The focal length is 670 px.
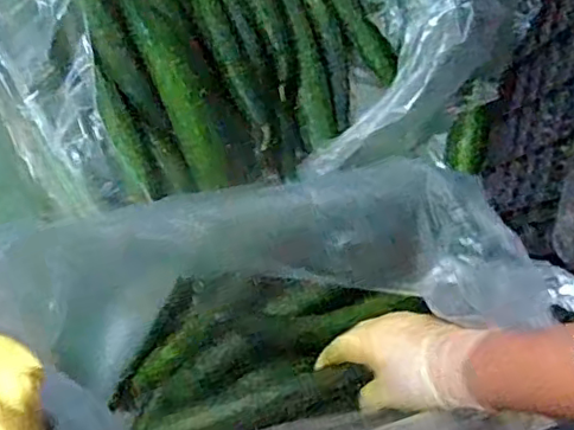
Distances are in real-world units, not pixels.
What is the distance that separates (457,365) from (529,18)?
1.346 ft

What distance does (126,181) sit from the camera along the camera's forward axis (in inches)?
23.65

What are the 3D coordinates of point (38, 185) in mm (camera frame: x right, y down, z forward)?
(-249, -30, 651)

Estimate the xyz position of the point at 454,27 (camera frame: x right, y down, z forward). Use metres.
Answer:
(0.170, -0.192, 0.676)

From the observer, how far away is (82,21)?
0.58 meters

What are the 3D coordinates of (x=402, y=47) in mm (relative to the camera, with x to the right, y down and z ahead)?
(121, -178, 701)

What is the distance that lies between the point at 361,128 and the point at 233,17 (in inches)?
7.59

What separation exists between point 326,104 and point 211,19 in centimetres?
16.3

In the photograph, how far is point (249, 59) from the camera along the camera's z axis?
0.73 meters

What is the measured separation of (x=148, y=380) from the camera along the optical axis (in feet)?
2.17

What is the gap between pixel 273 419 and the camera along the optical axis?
2.039 ft

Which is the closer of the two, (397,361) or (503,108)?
(397,361)

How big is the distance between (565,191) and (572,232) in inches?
1.48

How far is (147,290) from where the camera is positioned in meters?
0.66

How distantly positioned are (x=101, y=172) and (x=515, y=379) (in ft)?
1.22

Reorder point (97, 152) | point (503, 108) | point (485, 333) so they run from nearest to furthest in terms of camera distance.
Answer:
point (485, 333) < point (97, 152) < point (503, 108)

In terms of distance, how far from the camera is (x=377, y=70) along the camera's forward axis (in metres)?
0.78

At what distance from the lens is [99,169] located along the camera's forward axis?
1.928ft

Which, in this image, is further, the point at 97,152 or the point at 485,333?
the point at 97,152

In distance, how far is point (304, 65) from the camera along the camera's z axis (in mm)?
755

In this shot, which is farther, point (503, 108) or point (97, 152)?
point (503, 108)

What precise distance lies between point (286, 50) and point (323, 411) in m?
0.38

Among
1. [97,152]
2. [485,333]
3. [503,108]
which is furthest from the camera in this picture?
[503,108]
